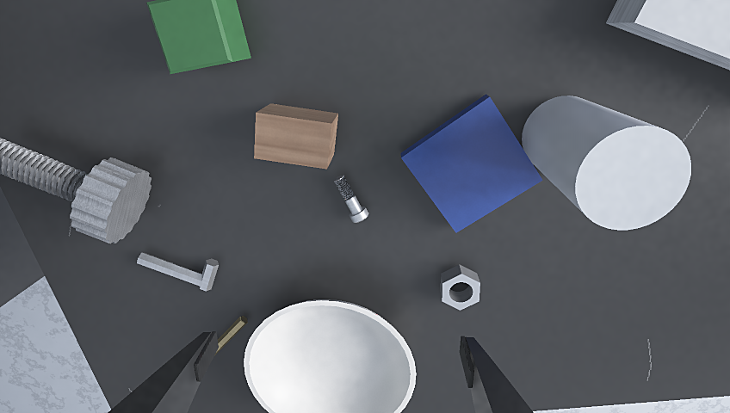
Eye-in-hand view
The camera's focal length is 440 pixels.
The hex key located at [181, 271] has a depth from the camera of 0.243 m.
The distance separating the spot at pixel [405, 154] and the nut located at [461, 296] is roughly 0.086 m.
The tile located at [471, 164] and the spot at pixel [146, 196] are 0.165 m apart.
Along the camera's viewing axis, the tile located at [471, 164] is 0.207 m out.
